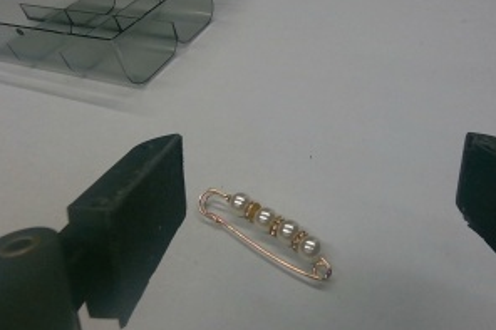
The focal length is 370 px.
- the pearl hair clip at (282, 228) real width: 1.8 cm.
